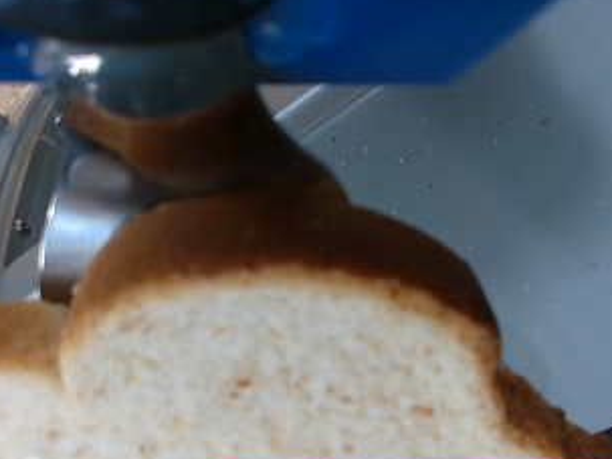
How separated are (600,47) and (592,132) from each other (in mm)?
24

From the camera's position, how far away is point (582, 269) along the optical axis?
7.69 inches

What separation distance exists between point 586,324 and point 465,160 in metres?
0.08

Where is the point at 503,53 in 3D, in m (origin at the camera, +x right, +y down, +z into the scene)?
(0.050, -0.044, 0.155)

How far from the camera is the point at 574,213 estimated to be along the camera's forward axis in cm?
18.3

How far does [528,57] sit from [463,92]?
0.057 feet

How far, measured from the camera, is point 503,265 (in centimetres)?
19.4

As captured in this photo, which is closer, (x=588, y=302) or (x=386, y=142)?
(x=386, y=142)

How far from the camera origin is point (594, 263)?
19.4 cm

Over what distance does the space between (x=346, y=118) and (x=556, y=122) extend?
0.06 meters

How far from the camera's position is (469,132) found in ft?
0.55

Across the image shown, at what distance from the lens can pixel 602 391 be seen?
0.752 ft

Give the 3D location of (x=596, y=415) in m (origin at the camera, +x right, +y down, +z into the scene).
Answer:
(0.112, 0.071, 0.238)

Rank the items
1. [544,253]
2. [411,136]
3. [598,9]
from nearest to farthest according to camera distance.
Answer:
[598,9] < [411,136] < [544,253]

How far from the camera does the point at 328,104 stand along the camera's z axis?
163mm

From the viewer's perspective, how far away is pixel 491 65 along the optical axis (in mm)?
157

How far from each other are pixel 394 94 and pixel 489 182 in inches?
1.57

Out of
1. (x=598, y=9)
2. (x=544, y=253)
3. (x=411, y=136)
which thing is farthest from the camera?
(x=544, y=253)

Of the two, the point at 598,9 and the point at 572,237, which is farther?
the point at 572,237

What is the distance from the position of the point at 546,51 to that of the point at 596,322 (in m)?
0.10

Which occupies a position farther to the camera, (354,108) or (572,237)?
(572,237)

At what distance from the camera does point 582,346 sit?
0.21m

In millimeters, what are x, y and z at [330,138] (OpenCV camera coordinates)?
(7, -25, 169)
